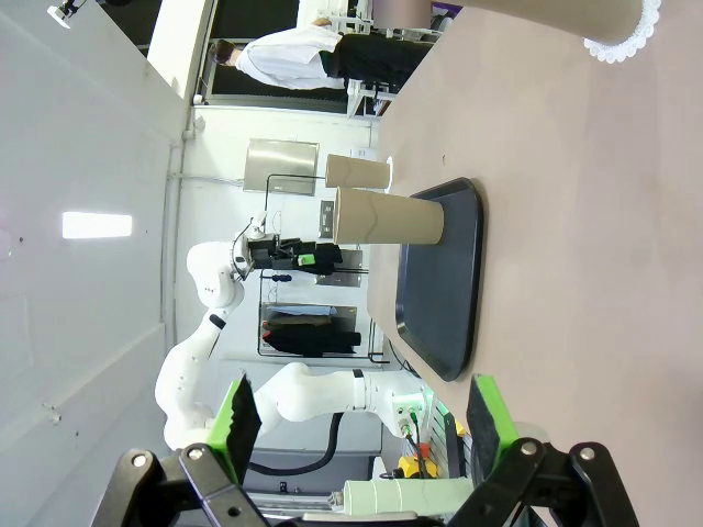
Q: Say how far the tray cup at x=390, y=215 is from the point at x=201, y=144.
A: 4.24 m
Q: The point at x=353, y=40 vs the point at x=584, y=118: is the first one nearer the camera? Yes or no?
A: no
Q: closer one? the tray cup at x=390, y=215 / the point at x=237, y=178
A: the tray cup at x=390, y=215
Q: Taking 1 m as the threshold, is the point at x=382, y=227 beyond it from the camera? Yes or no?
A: no
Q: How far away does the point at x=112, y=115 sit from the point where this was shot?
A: 2.52 m
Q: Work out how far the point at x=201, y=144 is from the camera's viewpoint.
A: 4.13 m
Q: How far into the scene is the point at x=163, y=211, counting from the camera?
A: 3.74 m
